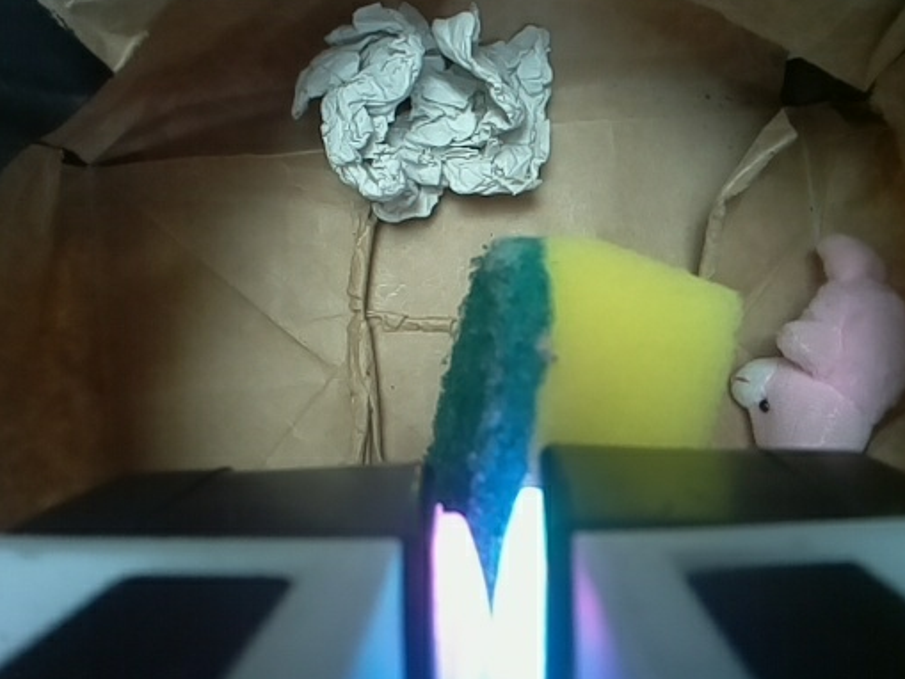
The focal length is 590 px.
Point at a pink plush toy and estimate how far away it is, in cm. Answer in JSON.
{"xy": [841, 349], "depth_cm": 17.8}
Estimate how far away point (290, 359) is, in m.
0.186
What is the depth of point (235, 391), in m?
0.185
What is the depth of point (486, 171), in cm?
17.2
